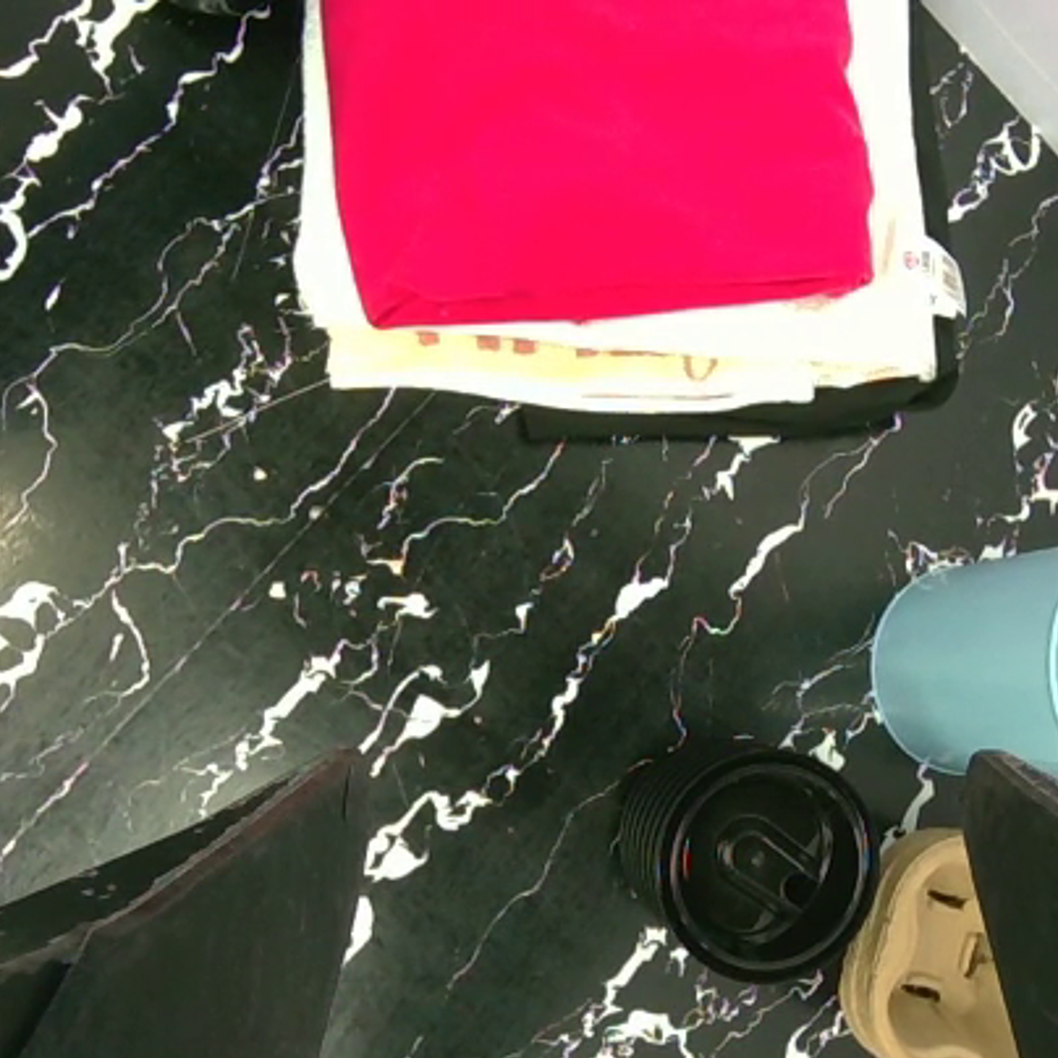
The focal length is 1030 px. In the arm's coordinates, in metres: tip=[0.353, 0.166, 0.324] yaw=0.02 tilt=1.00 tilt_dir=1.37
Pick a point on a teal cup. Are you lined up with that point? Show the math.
Teal cup: pixel (983, 648)
Going straight down, the gripper lands at: (447, 749)
Gap right in the image ~ 0.209 m
Gap up in the image ~ 0.039 m
Image right, in the arm's axes = (cos(yaw), sin(yaw)) = (cos(0.02), sin(0.02)) = (1.000, 0.020)
Image up, in the arm's axes = (-sin(yaw), cos(yaw)) = (-0.020, 1.000)
Move = gap right * image right + gap up * image up = 0.209 * (1.000, 0.020) + 0.039 * (-0.020, 1.000) = (0.208, 0.043) m
Target = tip + move = (0.353, 0.166) + (0.208, 0.043) = (0.561, 0.209) m
Distance to move = sqrt(0.208**2 + 0.043**2) = 0.212 m
Lined up (within 0.02 m)? 0.212 >= 0.02, so no
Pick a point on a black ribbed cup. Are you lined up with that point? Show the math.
Black ribbed cup: pixel (750, 844)
Going straight down, the gripper lands at: (447, 749)
Gap right in the image ~ 0.111 m
Gap up in the image ~ -0.039 m
Image right, in the arm's axes = (cos(yaw), sin(yaw)) = (cos(0.02), sin(0.02)) = (1.000, 0.020)
Image up, in the arm's axes = (-sin(yaw), cos(yaw)) = (-0.020, 1.000)
Move = gap right * image right + gap up * image up = 0.111 * (1.000, 0.020) + (-0.039) * (-0.020, 1.000) = (0.112, -0.037) m
Target = tip + move = (0.353, 0.166) + (0.112, -0.037) = (0.465, 0.129) m
Distance to move = sqrt(0.112**2 + (-0.037)**2) = 0.118 m
Lined up (within 0.02 m)? 0.118 >= 0.02, so no
